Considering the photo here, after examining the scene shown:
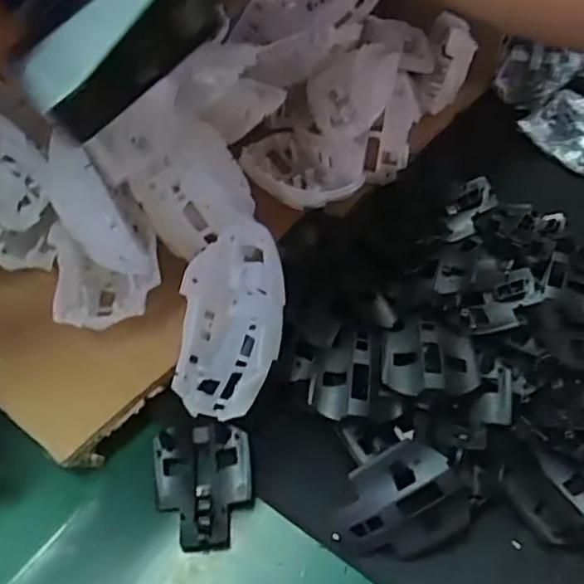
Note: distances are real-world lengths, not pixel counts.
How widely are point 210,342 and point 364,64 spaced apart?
0.260m

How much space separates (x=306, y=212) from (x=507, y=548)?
25.3 cm

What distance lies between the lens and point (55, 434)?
34.9 cm

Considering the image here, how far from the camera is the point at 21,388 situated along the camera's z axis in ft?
1.221

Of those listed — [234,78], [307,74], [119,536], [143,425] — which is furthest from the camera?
[307,74]

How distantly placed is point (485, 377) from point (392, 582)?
0.121m

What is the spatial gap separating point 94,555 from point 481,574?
0.197 m

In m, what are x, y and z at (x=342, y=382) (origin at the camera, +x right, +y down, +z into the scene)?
(0.028, 0.051, 0.344)

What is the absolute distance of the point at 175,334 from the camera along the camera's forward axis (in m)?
0.385

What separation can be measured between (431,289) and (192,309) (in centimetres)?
14.6

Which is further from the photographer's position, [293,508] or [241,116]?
[241,116]

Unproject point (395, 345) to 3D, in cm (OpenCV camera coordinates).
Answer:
(6.0, 3.1, 35.6)

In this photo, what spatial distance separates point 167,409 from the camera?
1.184 feet

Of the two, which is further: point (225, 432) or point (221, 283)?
point (221, 283)

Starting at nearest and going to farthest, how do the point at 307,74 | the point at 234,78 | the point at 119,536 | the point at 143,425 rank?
the point at 119,536
the point at 143,425
the point at 234,78
the point at 307,74

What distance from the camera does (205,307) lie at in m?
0.379

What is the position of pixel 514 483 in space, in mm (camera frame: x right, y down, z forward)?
(118, 102, 327)

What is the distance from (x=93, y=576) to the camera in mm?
311

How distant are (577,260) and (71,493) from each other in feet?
1.199

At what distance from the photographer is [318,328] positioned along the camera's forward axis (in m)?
0.367

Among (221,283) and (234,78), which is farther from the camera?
(234,78)

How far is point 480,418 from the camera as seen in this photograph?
0.331 m

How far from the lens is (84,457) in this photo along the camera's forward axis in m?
0.338
